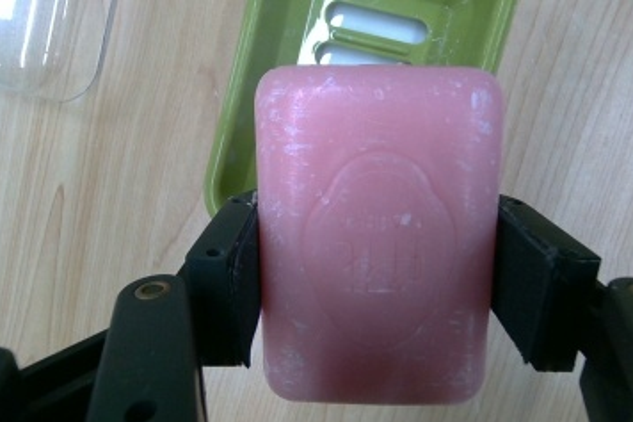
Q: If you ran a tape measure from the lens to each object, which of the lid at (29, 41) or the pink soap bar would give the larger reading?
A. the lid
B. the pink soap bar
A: A.
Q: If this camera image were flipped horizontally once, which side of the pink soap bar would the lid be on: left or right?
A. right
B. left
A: A.
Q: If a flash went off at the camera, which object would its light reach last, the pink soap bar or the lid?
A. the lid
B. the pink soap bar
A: A.
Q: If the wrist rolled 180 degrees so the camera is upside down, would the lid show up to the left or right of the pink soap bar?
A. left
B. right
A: B.
